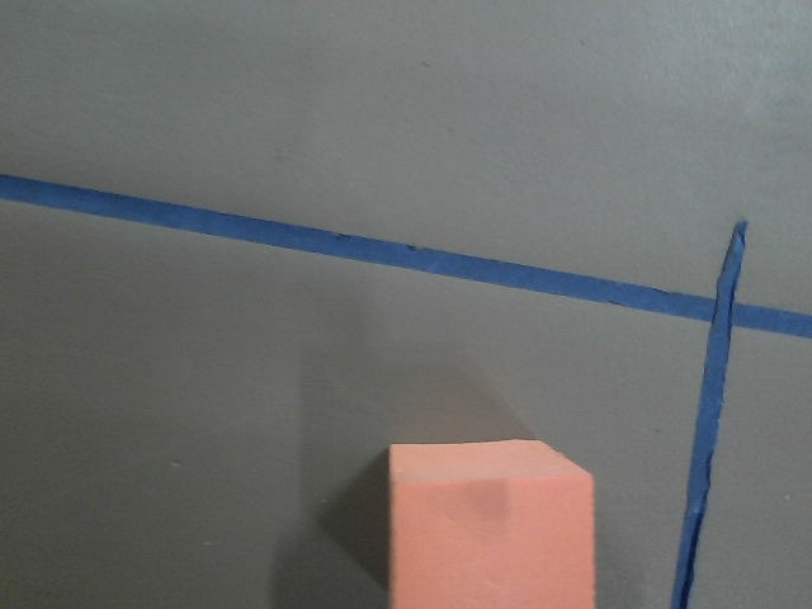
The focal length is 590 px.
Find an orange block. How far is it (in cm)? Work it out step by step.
Pixel: (495, 517)
Edge pixels: (391, 524), (593, 524)
Span in the image = 593 − 391 = 202 px
Physical span ≈ 6.2 cm
Distance = focal length × physical span / span in the image = 590 × 6.2 / 202 = 18.1 cm
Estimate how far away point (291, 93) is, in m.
0.243
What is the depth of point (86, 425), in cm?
23.1
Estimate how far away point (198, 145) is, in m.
0.239
